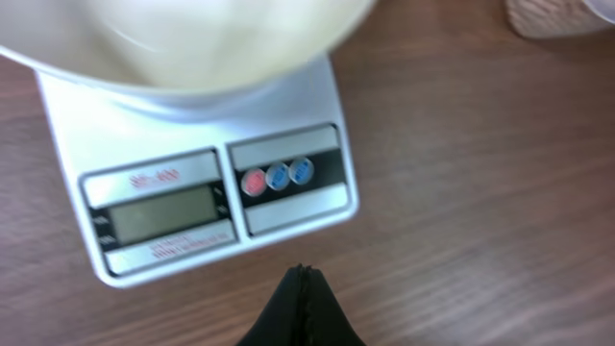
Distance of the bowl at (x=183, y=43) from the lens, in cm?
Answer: About 15.4 centimetres.
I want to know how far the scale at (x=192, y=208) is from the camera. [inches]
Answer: About 6.6 inches.
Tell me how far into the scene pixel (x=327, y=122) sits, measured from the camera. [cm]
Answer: About 19.0 centimetres.
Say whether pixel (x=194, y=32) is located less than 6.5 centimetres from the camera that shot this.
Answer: No.
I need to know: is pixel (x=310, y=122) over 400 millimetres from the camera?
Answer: No.
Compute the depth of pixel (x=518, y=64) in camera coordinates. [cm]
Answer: About 26.7 centimetres.
